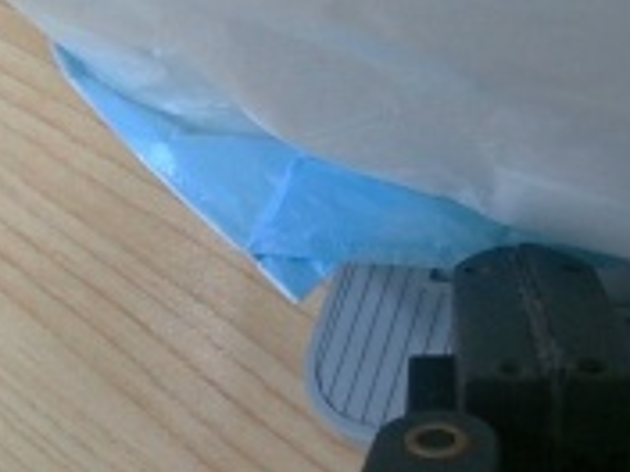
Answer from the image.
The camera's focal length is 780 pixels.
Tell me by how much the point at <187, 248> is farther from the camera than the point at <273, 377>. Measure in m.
0.026
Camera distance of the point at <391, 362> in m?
0.108
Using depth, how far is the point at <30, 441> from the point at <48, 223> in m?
0.053
